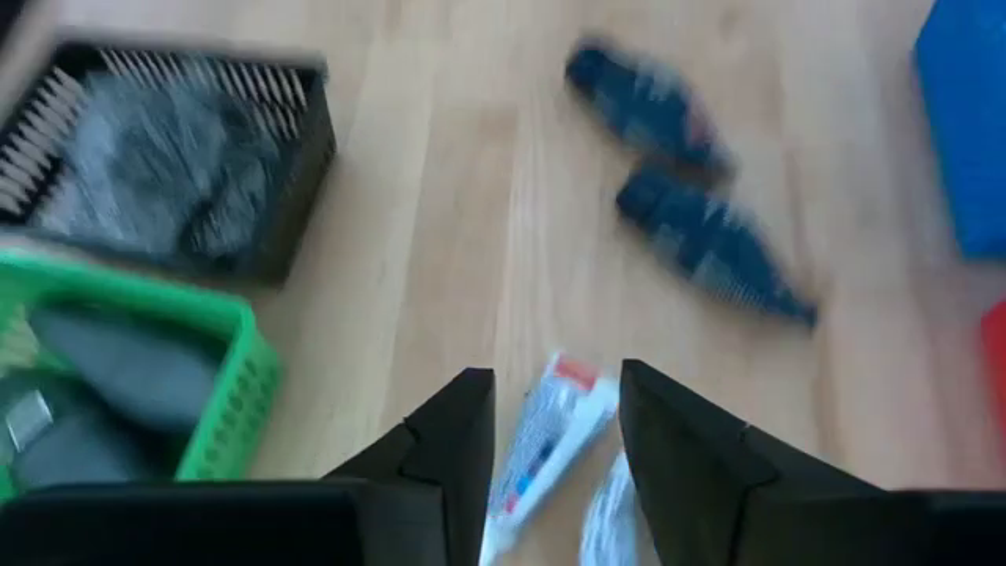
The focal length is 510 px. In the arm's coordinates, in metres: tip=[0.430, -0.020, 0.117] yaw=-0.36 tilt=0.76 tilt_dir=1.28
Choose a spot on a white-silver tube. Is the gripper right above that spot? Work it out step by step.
White-silver tube: pixel (541, 444)
Where the gripper would land: (551, 437)
Offset right in the picture ≈ -0.003 m
Offset up in the picture ≈ -0.002 m
Picture right, in the arm's axes = (cos(yaw), sin(yaw)) = (cos(-0.36), sin(-0.36)) = (0.936, -0.352)
Picture up, in the arm's axes = (-sin(yaw), cos(yaw)) = (0.352, 0.936)
Move = offset right × picture right + offset up × picture up = -0.003 × (0.936, -0.352) + (-0.002) × (0.352, 0.936) = (-0.004, -0.001) m
Target = tip + move = (0.430, -0.020) + (-0.004, -0.001) = (0.426, -0.021) m
Length of the move = √((-0.004)² + (-0.001)²) = 0.004 m
Lined up (within 0.02 m)? 0.004 < 0.02, so yes
